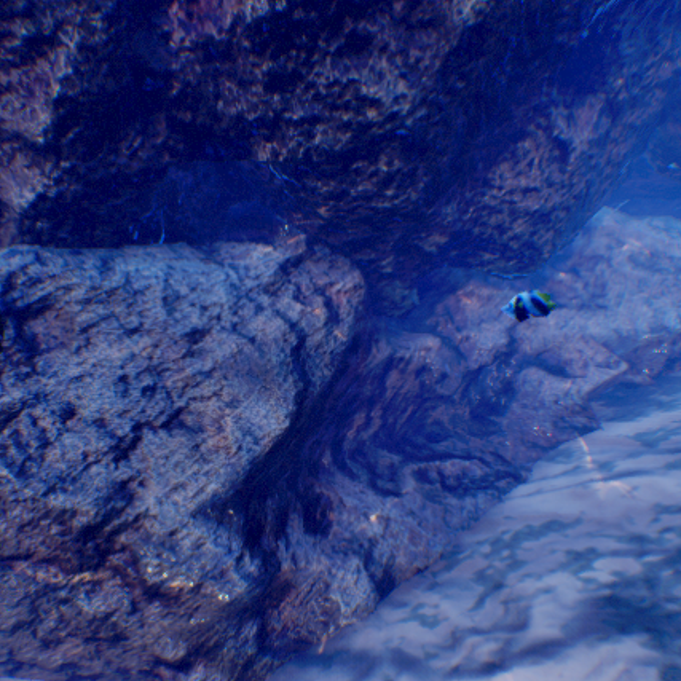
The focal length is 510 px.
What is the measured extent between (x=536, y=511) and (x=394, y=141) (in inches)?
136

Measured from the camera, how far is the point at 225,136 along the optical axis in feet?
12.4

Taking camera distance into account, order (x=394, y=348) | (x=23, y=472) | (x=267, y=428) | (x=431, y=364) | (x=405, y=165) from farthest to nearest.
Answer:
1. (x=431, y=364)
2. (x=394, y=348)
3. (x=405, y=165)
4. (x=267, y=428)
5. (x=23, y=472)

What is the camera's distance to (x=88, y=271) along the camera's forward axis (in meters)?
3.74

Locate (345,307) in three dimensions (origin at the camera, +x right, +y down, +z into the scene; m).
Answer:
(0.02, -0.29, 4.95)

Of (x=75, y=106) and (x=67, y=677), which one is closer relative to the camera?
(x=75, y=106)

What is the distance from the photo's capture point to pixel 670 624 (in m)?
3.07

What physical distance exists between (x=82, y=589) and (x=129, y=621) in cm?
44

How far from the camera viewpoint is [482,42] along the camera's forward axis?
392 cm

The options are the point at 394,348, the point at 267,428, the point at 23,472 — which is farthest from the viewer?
the point at 394,348

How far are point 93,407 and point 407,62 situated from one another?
3.15 metres

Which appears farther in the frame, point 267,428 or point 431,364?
point 431,364

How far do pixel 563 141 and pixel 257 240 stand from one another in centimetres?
306

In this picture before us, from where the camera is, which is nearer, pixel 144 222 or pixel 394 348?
pixel 144 222

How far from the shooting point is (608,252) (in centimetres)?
824

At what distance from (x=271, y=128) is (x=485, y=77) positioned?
1.63 metres

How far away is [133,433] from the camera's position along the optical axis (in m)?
3.51

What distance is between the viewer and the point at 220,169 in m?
4.92

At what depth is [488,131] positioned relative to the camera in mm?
4778

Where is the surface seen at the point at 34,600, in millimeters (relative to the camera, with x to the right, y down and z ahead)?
(-2283, 1934, 3350)

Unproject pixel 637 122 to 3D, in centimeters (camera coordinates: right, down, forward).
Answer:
(311, -227, 624)

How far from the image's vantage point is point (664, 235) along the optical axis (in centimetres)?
845

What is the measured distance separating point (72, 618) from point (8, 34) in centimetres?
385
